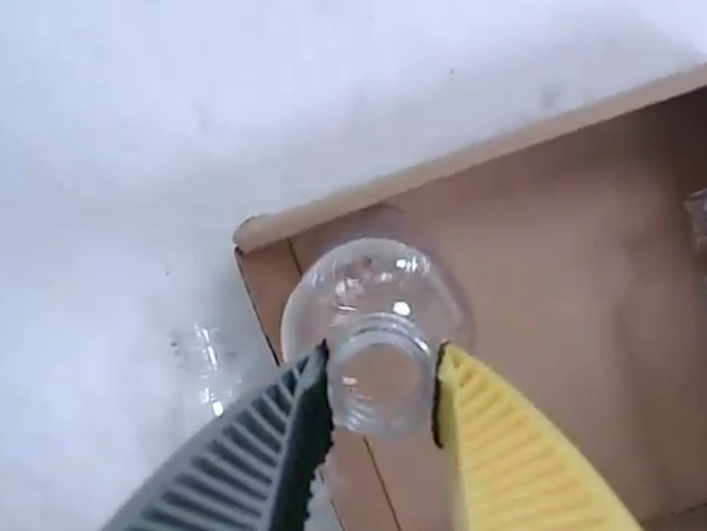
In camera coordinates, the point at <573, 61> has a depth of 194 mm.
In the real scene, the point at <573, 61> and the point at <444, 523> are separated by 156 mm, point to point.
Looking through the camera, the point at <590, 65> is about 193 mm away.
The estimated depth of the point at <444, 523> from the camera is 221 mm.
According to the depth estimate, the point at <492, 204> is 201 mm from the camera.
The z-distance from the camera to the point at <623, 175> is 198 mm.
